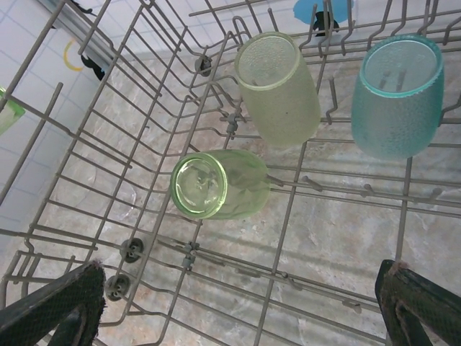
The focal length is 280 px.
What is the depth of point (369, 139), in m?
0.260
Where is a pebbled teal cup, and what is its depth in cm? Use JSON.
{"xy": [396, 94], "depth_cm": 20.4}
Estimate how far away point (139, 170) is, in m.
0.496
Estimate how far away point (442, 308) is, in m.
0.064
